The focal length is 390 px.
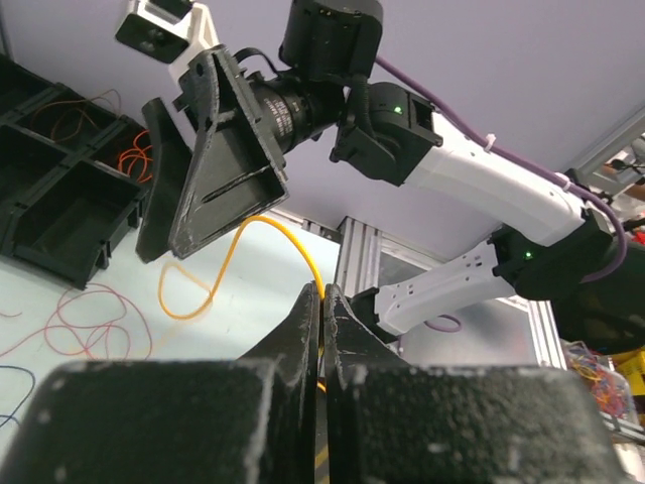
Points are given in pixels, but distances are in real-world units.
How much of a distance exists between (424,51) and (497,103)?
153 millimetres

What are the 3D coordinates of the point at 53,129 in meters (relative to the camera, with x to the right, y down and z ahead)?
(-0.487, -0.206, 0.698)

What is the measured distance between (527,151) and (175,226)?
2.225 feet

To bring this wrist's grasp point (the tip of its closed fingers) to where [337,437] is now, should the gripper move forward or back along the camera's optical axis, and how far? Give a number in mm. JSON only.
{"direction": "back", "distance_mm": 95}

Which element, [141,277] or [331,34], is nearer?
[331,34]

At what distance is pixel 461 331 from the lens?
841mm

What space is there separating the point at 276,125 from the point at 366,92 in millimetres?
78

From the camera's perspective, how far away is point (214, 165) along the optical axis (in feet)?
0.81

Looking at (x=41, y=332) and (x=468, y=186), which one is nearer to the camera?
(x=468, y=186)

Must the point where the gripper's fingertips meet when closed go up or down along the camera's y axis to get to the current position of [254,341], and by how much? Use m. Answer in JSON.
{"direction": "down", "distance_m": 0.141}

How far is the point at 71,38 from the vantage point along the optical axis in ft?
2.23

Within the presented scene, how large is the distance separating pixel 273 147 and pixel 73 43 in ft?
2.12

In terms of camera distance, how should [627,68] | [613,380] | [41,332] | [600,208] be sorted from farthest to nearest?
[613,380] > [627,68] > [41,332] > [600,208]

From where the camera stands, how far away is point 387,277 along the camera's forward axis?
0.85 metres

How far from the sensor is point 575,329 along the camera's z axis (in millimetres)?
1559

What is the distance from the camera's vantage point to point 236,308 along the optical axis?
671mm

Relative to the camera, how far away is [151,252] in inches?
10.90

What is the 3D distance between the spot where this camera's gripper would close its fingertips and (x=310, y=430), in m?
0.09

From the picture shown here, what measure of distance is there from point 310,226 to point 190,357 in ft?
1.28

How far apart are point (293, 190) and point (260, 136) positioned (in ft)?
1.98

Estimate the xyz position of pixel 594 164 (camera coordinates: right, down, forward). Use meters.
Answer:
(0.476, -0.142, 0.693)

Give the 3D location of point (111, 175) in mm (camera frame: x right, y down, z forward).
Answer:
(-343, -110, 626)

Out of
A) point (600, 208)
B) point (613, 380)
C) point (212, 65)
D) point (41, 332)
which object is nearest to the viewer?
point (212, 65)

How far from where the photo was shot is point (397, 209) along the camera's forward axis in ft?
2.83

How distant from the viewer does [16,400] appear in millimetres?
482

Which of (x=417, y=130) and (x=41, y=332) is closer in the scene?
(x=417, y=130)

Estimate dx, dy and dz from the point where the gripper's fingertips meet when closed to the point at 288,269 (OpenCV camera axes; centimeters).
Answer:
(-7.0, 3.0, 61.2)
